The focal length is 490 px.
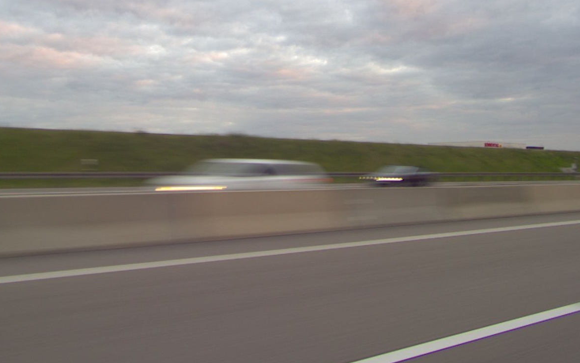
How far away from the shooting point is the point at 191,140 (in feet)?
115

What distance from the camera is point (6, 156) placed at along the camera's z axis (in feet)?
85.1

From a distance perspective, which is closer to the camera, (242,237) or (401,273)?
(401,273)

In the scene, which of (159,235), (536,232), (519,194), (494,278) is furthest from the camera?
(519,194)

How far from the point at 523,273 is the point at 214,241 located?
14.9 feet

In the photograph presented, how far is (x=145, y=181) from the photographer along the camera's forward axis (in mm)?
28729

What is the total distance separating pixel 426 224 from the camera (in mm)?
11593

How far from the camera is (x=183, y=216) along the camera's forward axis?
8.22m

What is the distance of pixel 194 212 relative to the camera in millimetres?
8347

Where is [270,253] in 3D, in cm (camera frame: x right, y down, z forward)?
(-31, 105, 749)

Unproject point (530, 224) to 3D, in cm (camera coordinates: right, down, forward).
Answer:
(558, 94, 1240)

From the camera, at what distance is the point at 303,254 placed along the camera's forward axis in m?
7.61

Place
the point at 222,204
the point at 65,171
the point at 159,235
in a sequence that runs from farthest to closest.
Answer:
the point at 65,171 > the point at 222,204 > the point at 159,235

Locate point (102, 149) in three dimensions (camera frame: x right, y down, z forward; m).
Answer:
(-12.08, -1.94, 29.93)

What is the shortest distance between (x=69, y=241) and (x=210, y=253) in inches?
82.8

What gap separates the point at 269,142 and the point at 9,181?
2055 cm

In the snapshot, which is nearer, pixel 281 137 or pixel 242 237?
pixel 242 237

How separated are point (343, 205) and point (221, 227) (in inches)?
120

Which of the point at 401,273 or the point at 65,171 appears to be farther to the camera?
the point at 65,171

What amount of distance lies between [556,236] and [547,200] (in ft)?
17.6

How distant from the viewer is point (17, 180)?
24.6 meters

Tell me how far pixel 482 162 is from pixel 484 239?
4736 cm

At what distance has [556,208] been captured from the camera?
15.4 meters
